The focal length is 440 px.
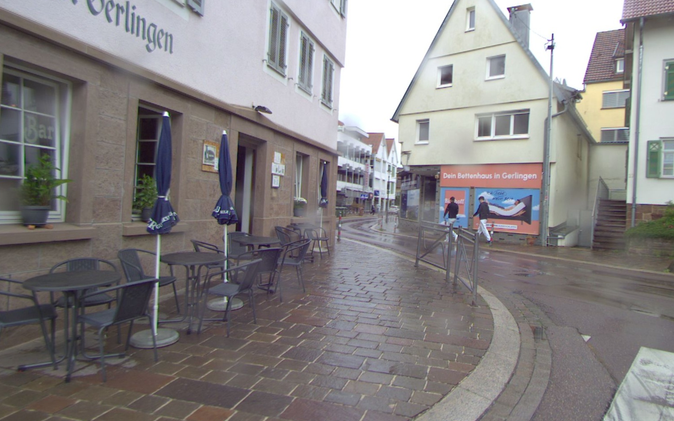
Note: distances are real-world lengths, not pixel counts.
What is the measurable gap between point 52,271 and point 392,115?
1916 centimetres

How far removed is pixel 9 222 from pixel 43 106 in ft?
4.23

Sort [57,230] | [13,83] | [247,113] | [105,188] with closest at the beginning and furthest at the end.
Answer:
[13,83], [57,230], [105,188], [247,113]

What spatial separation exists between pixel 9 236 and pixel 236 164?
518 centimetres

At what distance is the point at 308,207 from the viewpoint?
11130 mm

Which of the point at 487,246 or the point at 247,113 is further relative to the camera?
the point at 487,246

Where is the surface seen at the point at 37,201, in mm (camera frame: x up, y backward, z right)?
(93, -4466, -2932)

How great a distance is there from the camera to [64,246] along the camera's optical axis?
462 cm

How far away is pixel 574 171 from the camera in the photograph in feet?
73.3

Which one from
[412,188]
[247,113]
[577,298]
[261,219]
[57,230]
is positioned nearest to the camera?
[57,230]

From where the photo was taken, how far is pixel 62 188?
4.78m

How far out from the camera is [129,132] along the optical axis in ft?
17.6

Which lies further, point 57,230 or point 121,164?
point 121,164

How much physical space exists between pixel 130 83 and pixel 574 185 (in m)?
22.9

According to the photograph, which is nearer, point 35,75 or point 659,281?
point 35,75

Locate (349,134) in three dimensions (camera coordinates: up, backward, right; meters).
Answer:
(11.78, -69.72, 2.15)

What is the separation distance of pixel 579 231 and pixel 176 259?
19.2 metres

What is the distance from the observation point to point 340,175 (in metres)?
72.7

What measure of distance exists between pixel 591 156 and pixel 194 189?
87.4 ft

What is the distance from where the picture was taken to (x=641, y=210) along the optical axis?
15.3m

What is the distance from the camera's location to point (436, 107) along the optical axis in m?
20.5

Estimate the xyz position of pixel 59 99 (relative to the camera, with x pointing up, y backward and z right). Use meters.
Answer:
(1.14, -4.79, -2.93)

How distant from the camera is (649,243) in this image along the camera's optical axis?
1344cm
